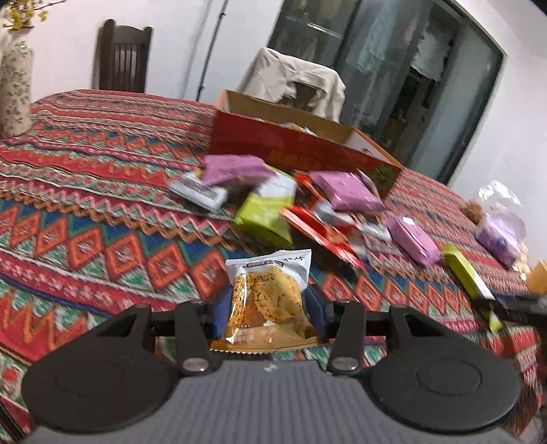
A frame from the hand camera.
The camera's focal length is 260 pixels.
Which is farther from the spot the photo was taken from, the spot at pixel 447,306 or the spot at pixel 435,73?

spot at pixel 435,73

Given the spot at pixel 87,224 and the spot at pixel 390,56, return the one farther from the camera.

spot at pixel 390,56

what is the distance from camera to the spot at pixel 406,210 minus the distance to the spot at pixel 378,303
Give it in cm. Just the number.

22.5

